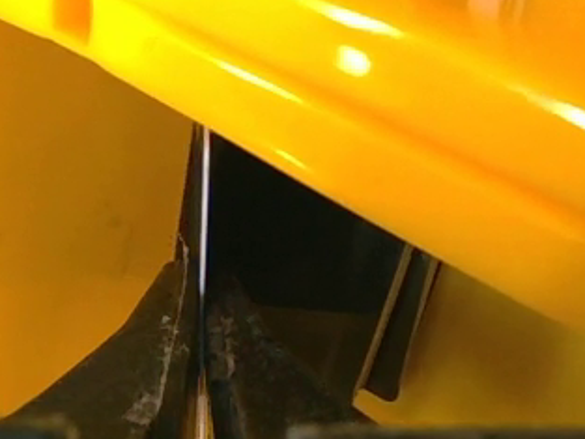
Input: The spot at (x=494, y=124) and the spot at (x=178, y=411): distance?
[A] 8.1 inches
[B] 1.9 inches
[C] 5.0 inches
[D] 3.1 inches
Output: [B] 1.9 inches
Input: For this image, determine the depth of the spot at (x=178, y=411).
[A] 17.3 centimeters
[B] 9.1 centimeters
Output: [B] 9.1 centimeters
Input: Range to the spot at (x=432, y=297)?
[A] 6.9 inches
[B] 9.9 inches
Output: [A] 6.9 inches
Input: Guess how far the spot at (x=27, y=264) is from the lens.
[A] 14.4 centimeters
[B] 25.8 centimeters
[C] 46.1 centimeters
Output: [A] 14.4 centimeters
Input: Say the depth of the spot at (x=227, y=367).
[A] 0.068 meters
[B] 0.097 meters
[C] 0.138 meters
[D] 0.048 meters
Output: [B] 0.097 meters
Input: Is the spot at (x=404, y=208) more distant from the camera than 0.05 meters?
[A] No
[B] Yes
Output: [B] Yes
